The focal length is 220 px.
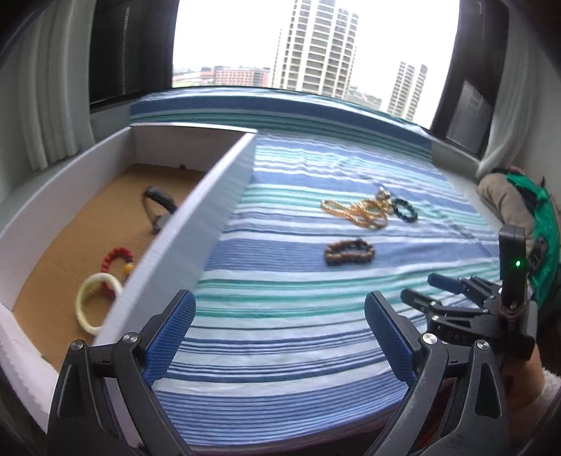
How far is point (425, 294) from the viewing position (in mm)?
254

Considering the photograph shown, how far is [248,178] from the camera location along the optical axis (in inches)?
14.64

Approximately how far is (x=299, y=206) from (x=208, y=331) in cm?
24.1

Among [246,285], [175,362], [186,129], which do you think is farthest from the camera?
[186,129]

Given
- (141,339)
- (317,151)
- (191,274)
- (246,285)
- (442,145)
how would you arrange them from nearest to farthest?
(141,339) < (191,274) < (246,285) < (317,151) < (442,145)

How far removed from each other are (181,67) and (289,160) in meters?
0.620

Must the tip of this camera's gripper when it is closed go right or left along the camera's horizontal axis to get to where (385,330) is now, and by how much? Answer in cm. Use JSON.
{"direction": "right", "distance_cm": 4.9}

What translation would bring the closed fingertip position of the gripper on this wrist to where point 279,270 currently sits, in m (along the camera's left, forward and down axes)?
(-0.002, 0.127, 0.011)

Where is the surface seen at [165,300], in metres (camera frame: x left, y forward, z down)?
(0.092, 0.154, 0.055)

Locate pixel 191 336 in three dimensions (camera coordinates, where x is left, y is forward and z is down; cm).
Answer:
(8.5, 18.2, 10.1)

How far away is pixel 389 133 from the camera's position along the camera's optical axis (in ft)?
2.222

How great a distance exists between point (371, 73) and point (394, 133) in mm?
322

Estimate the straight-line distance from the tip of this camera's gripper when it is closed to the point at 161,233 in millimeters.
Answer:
100

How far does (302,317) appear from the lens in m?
0.217

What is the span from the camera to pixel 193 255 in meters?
0.200

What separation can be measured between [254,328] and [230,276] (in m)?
0.068

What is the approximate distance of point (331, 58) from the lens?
0.655 metres

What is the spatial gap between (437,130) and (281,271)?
3.714 feet

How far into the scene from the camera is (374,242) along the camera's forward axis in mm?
319

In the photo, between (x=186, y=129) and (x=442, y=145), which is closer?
(x=186, y=129)

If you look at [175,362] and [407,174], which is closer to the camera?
[175,362]

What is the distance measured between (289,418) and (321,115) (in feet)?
2.425

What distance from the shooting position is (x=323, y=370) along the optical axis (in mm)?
175

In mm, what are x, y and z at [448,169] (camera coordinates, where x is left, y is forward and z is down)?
(-830, 786, -309)

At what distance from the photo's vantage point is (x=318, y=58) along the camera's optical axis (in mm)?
655

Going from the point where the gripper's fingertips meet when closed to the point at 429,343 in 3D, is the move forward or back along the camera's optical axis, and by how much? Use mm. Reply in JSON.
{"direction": "back", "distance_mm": 70}

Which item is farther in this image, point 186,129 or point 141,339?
point 186,129
